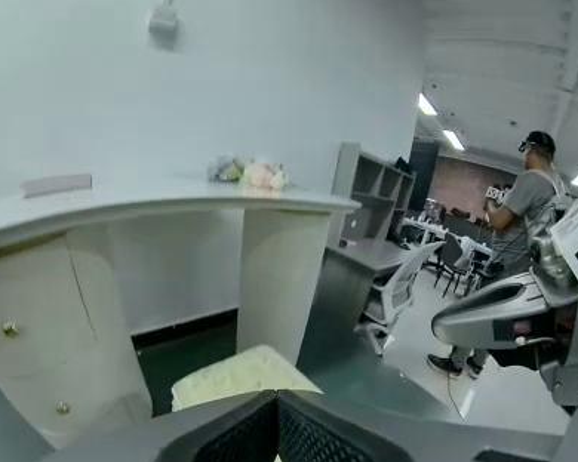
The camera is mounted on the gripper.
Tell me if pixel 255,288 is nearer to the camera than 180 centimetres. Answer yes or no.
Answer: yes
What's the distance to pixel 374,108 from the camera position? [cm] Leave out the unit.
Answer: 158.7
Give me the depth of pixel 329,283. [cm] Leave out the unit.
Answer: 149.2
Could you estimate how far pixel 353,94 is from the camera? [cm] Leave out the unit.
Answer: 140.1
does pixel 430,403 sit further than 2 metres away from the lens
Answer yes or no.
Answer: no
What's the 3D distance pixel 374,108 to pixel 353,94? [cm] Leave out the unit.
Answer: 27.8
